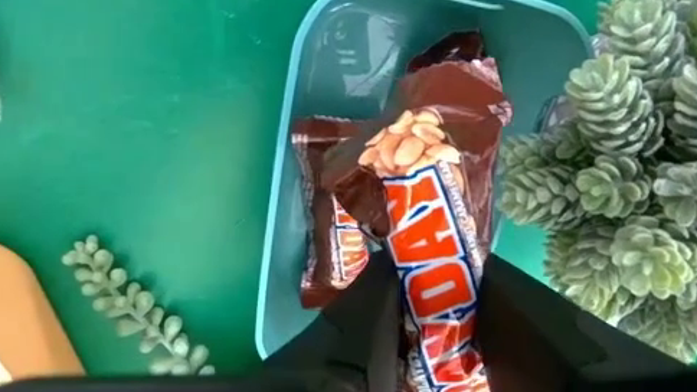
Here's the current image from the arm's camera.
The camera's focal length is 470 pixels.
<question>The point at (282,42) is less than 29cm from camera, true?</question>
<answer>yes</answer>
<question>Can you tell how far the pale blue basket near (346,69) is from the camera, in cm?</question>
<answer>19.2</answer>
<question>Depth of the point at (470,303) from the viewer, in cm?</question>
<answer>8.9</answer>
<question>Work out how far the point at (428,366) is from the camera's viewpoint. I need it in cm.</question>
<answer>9.1</answer>
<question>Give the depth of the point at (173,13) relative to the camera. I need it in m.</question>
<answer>0.174</answer>
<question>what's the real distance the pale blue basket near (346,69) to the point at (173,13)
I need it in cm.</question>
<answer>6.6</answer>
